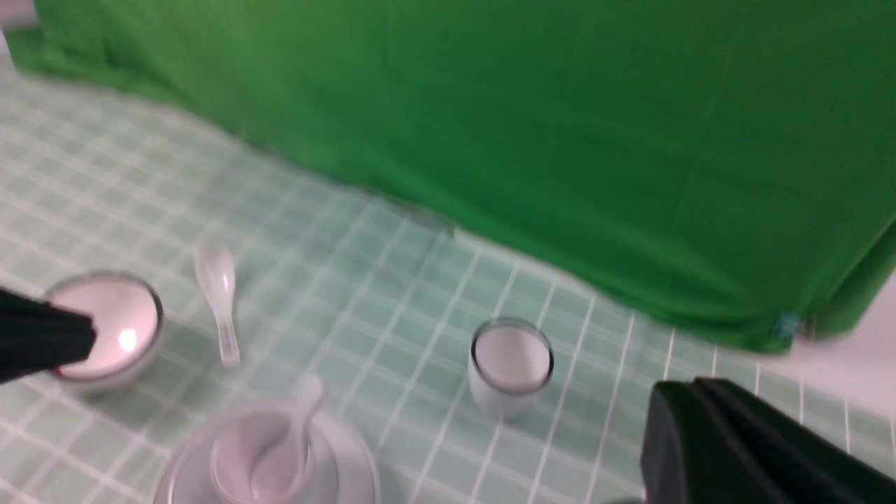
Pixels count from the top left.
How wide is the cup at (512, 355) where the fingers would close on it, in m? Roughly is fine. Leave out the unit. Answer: 0.07
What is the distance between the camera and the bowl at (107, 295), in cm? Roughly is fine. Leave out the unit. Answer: 60
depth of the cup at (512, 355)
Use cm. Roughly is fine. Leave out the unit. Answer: 60
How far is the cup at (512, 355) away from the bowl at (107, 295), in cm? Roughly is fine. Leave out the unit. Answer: 38
